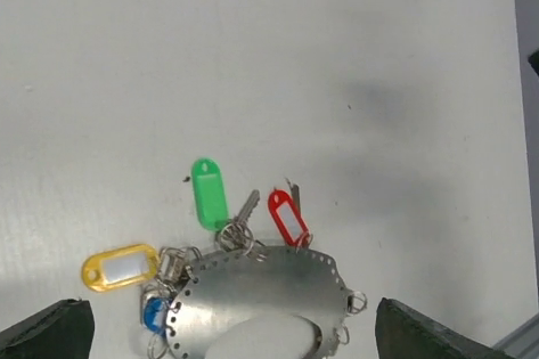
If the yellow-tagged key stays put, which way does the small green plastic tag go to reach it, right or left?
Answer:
left
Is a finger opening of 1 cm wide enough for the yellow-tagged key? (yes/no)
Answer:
no
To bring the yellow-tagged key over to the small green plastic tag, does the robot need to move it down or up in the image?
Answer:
up
